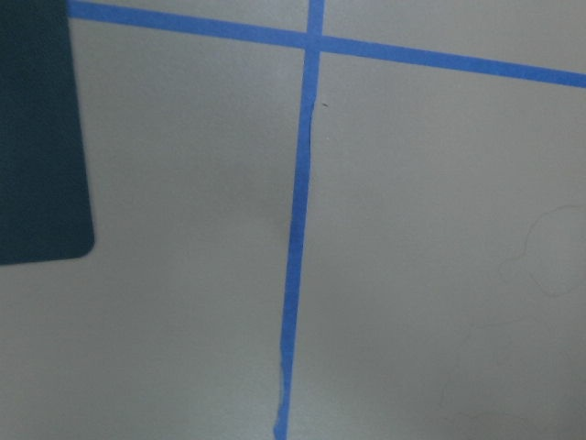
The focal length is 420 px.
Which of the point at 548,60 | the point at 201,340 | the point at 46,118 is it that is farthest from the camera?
the point at 548,60

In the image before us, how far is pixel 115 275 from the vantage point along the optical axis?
25.8 centimetres

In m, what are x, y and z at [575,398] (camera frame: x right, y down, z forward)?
(0.225, 0.143, 0.335)

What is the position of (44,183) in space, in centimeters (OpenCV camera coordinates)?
(-14.5, -2.0, 24.5)

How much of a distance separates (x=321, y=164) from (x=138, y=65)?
126 mm

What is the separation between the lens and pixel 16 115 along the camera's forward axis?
0.783 feet

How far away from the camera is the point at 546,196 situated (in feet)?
1.024

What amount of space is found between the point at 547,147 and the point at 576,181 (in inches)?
1.45

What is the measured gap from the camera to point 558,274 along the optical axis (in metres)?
0.320

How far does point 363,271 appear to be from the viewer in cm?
28.9

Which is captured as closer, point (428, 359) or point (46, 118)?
point (46, 118)

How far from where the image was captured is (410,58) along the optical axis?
281 mm

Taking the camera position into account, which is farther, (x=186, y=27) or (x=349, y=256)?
(x=349, y=256)

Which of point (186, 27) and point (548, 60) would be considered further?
point (548, 60)

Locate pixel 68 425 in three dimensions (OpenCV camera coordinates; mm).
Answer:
(-139, 128, 260)

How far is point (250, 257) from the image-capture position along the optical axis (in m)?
0.273

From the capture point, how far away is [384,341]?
297 millimetres

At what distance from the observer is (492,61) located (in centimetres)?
29.3

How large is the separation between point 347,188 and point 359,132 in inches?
1.48

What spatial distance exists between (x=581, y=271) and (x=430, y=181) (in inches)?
5.81

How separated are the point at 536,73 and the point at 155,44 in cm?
26.0

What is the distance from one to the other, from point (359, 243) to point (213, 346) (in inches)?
4.63

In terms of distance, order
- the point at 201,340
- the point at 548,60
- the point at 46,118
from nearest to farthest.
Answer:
the point at 46,118 → the point at 201,340 → the point at 548,60
